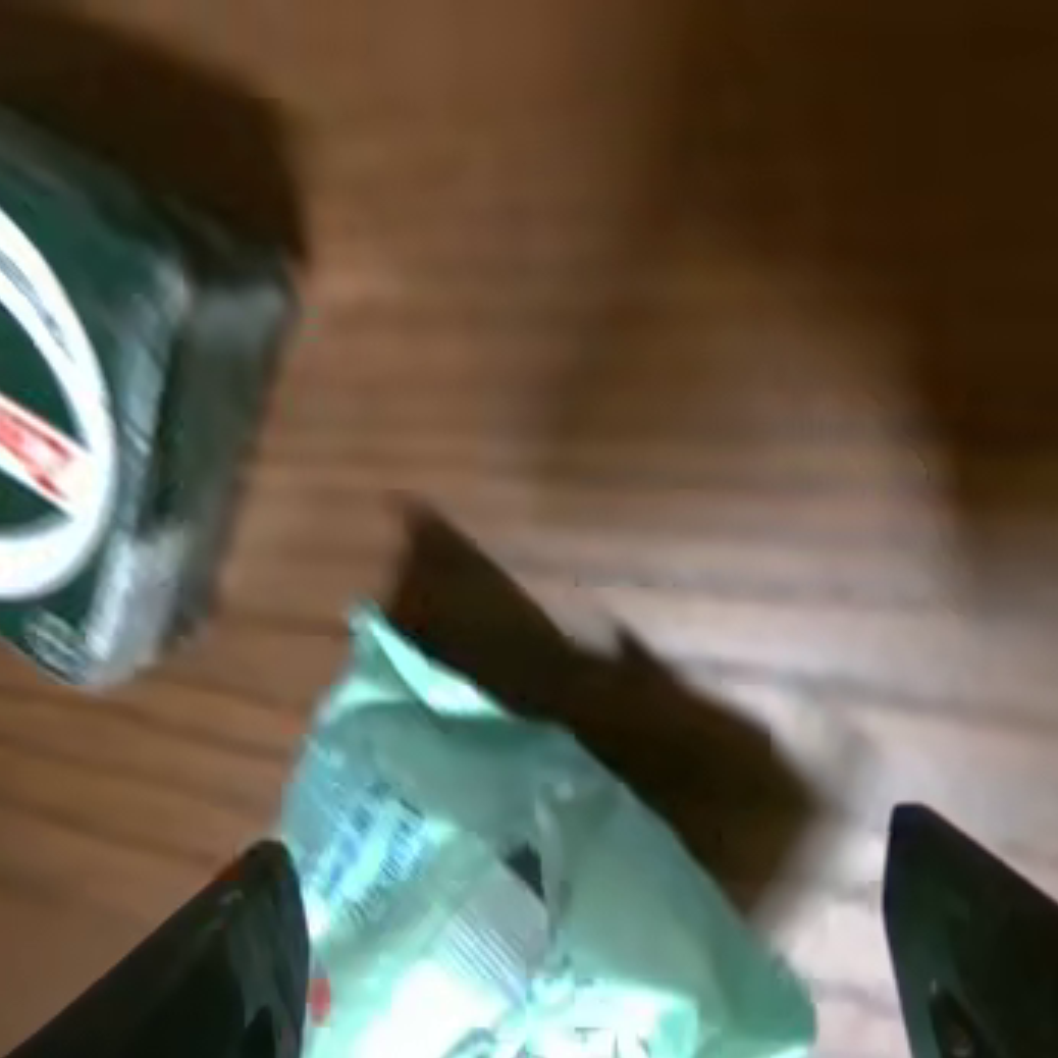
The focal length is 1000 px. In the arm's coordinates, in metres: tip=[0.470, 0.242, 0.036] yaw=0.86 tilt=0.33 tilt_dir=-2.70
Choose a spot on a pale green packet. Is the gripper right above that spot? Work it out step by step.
Pale green packet: at (545, 967)
Spot straight below the gripper: (666, 708)
Gap right in the image ≈ -0.006 m
Gap up in the image ≈ -0.016 m
Image right, in the arm's axes = (cos(yaw), sin(yaw)) = (cos(0.86), sin(0.86)) = (0.652, 0.758)
Image up, in the arm's axes = (-sin(yaw), cos(yaw)) = (-0.758, 0.652)
Move = gap right × image right + gap up × image up = -0.006 × (0.652, 0.758) + (-0.016) × (-0.758, 0.652) = (0.008, -0.015) m
Goal = tip + move = (0.470, 0.242) + (0.008, -0.015) = (0.478, 0.227) m
Length of the move = √(0.008² + (-0.015)²) = 0.017 m
Lined up (within 0.02 m)? 0.017 < 0.02, so yes
